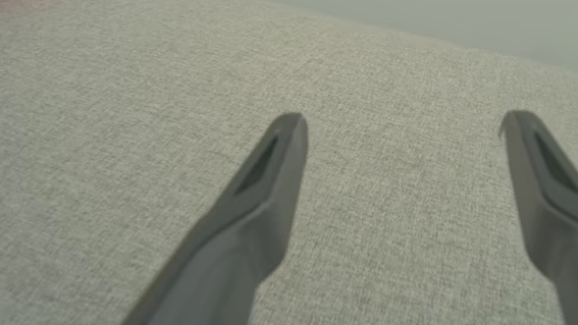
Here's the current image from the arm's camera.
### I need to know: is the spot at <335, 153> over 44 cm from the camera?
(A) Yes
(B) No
B

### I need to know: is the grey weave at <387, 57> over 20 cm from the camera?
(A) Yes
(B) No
A

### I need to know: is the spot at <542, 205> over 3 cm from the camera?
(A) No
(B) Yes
B

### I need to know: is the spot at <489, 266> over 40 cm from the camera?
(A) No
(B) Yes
A

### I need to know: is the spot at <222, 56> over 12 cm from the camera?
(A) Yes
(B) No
A

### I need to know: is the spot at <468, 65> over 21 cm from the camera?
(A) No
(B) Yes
B

